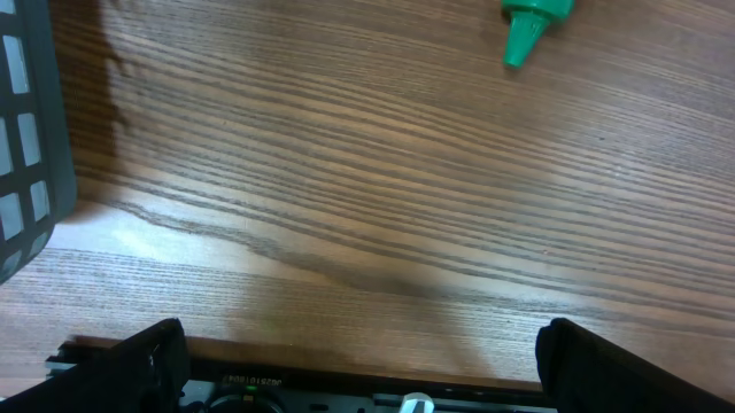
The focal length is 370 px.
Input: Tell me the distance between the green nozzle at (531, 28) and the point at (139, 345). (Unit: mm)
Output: 250 mm
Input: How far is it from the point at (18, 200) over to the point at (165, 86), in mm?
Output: 102 mm
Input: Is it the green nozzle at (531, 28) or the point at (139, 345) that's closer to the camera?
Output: the point at (139, 345)
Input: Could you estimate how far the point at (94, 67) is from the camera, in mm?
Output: 230 mm
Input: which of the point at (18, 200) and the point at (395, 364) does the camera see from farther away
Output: the point at (395, 364)
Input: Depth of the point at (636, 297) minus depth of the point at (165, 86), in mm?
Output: 90 mm
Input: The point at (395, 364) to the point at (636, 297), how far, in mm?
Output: 222 mm
